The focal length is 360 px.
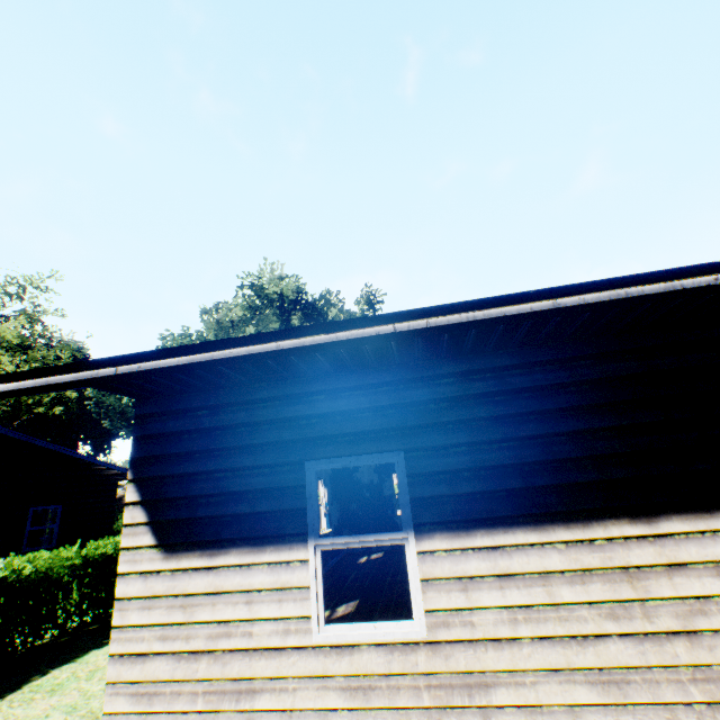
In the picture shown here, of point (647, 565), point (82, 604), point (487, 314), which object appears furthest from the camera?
point (82, 604)

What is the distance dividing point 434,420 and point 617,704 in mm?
2587

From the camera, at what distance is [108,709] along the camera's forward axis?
134 inches

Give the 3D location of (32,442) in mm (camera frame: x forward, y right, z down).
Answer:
(14391, -13109, 3305)

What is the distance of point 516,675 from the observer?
2.98m

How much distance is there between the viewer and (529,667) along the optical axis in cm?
298

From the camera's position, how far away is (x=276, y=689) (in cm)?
323

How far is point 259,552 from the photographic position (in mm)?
3604

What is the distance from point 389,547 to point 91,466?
13.8m

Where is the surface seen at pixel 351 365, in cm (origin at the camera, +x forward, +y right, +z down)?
(386, -9, 5)

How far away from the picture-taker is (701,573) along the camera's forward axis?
2.98 m

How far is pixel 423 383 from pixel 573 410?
57.7 inches

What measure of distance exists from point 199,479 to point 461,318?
3233mm

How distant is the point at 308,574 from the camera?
3471mm

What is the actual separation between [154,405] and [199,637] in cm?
246

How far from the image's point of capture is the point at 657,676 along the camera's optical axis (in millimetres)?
2836

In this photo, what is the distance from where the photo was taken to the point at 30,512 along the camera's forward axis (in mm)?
14211

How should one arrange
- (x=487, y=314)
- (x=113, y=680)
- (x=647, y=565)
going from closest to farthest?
(x=487, y=314) → (x=647, y=565) → (x=113, y=680)

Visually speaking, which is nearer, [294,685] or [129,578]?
[294,685]

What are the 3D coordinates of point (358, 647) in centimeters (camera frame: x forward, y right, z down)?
(322, -2, 257)

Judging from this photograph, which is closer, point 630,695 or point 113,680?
point 630,695

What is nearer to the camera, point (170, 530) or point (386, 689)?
point (386, 689)

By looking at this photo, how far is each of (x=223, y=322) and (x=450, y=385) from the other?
40.4 m
